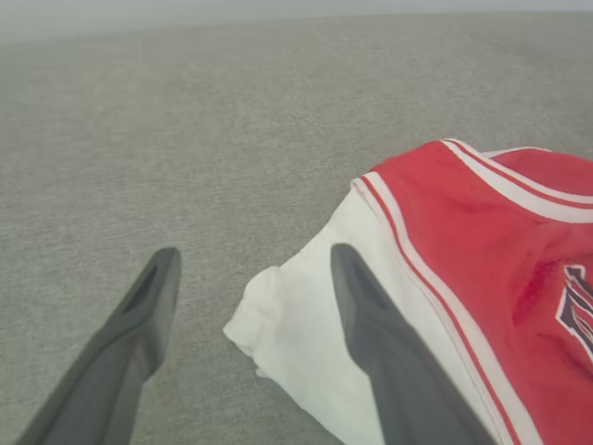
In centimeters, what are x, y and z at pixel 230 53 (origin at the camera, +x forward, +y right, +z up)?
(32.2, -5.7, 14.5)

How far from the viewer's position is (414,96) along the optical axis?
1.022ft

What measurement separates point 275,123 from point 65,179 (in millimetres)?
143

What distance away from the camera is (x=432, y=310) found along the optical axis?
196 millimetres

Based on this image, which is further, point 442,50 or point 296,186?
point 442,50

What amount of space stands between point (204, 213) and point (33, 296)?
98mm

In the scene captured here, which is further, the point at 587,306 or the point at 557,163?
the point at 557,163

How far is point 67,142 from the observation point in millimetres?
239

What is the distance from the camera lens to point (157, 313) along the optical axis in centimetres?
8.1

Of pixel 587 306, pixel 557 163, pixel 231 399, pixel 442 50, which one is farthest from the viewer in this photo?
pixel 442 50

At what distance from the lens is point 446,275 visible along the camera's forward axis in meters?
0.21

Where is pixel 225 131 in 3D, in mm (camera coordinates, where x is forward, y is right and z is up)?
(261, -49, 63)

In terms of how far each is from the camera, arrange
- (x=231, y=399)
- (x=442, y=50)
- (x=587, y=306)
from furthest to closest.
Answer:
1. (x=442, y=50)
2. (x=587, y=306)
3. (x=231, y=399)

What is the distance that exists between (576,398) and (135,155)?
282mm

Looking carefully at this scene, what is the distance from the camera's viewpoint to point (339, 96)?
11.81 inches

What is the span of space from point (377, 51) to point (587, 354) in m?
0.28

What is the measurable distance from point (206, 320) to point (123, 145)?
134mm

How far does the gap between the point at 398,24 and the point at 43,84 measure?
33.1cm

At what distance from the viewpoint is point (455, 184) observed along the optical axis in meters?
0.23

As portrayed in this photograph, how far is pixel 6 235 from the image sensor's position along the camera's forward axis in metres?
0.20

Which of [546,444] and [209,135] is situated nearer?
[546,444]

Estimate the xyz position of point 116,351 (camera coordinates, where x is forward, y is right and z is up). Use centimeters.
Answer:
(6.8, -3.4, -2.4)

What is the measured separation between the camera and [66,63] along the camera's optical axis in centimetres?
29.1
